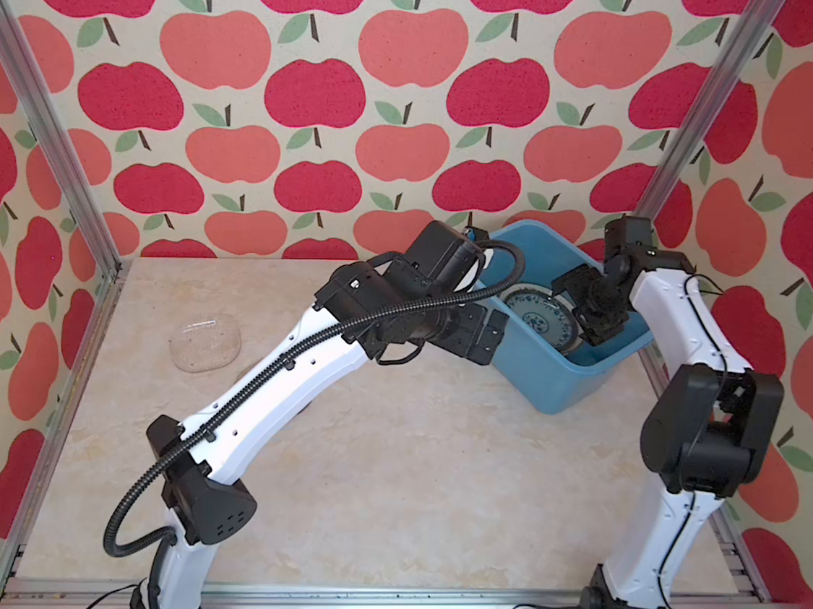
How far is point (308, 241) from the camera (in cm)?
122.6
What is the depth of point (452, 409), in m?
1.00
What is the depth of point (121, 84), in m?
0.95
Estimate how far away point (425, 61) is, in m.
0.93
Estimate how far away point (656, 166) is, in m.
1.07
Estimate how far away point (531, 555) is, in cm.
83.3
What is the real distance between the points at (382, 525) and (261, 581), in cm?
20.6
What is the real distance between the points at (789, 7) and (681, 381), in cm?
69.4
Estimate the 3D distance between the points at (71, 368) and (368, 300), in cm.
86.3
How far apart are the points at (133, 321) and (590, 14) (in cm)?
102.7
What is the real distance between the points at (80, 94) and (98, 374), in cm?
52.6
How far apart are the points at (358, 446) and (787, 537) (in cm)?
66.9
